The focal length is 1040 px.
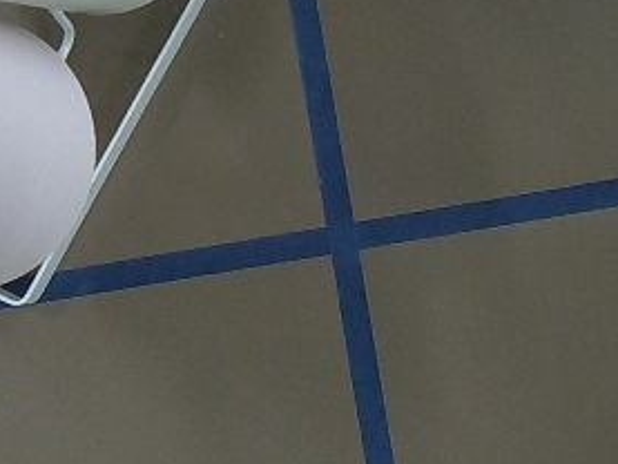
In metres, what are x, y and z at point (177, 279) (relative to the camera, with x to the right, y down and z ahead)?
(-0.046, 0.017, 0.368)

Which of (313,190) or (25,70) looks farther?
(313,190)

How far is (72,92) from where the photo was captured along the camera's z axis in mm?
277

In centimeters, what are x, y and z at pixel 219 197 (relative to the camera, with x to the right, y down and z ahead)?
(-3.1, -1.2, 36.9)

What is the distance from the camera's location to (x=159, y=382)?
0.366m

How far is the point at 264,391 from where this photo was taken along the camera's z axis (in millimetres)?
365

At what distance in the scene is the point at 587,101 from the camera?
0.367m

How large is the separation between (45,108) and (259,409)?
148mm

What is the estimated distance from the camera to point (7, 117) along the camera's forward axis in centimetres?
24.5

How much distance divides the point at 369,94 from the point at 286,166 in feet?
0.128

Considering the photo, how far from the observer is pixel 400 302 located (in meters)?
0.366

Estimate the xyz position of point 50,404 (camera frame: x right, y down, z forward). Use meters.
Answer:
(-0.090, 0.060, 0.367)

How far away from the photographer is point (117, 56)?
370 millimetres

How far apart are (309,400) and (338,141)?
0.092 meters

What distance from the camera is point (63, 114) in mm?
267

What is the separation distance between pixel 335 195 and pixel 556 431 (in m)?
0.114

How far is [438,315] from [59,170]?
0.154 m

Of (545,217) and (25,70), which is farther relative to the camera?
(545,217)

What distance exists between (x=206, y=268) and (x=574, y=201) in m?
0.133

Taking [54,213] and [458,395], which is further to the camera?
[458,395]

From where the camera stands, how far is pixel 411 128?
0.368 m
